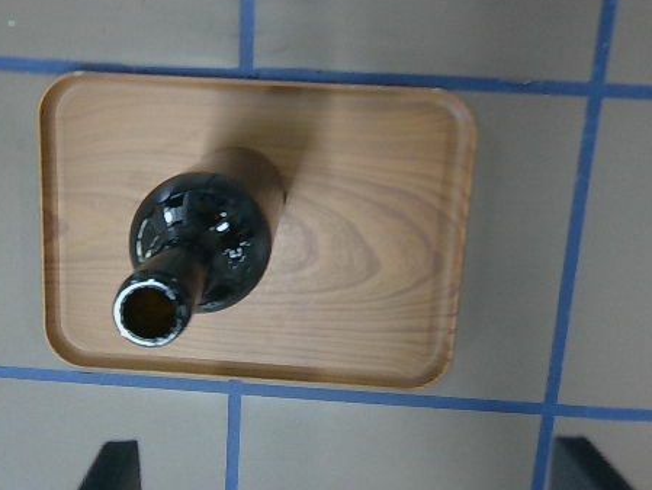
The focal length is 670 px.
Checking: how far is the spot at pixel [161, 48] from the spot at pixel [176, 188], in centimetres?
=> About 18.0 centimetres.
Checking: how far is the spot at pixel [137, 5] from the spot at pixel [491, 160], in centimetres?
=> About 27.2 centimetres.
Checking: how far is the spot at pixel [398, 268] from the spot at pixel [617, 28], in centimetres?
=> About 22.2 centimetres.
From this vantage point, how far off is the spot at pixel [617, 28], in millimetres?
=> Close to 457 millimetres.
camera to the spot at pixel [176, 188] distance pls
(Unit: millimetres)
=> Depth: 325 millimetres.
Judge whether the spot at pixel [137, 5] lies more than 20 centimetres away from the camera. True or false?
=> True
